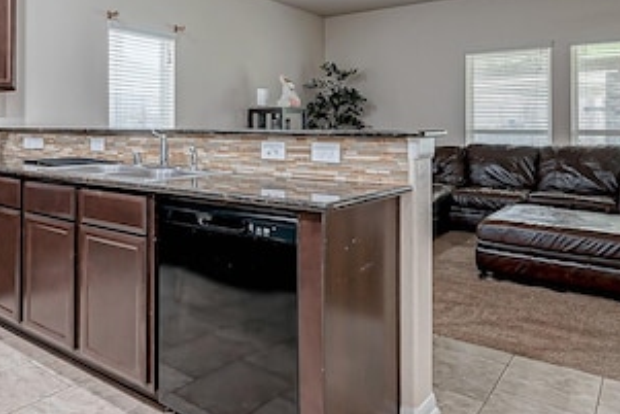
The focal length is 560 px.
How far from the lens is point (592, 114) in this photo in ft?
22.8

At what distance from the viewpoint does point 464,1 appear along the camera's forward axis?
286 inches

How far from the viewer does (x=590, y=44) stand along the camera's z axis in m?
6.77

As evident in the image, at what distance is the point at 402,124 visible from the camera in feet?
26.3

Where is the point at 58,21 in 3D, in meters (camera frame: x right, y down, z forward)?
(-2.04, -1.50, 4.11)

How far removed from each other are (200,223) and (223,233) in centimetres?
11

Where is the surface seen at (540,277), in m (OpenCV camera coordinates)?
(1.49, 0.43, 4.36)

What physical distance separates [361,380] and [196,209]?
799 mm

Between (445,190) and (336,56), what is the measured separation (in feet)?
10.1

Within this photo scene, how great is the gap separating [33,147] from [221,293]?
230 cm

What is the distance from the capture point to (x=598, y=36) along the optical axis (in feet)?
22.0

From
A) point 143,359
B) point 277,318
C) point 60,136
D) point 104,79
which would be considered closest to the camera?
point 277,318

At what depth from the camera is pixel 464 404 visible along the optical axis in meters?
2.69

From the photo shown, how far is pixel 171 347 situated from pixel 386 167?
3.56 feet

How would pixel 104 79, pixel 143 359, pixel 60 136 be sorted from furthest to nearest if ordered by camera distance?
pixel 104 79, pixel 60 136, pixel 143 359

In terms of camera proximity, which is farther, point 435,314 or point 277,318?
point 435,314

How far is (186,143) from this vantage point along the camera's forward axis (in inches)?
111

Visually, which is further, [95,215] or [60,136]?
[60,136]

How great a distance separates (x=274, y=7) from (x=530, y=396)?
5.50 m

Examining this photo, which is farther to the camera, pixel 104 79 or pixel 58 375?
pixel 104 79

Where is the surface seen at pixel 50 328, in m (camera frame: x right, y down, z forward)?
(-1.24, 0.59, 2.60)

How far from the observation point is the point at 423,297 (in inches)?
97.2

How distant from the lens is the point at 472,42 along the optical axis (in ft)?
24.0
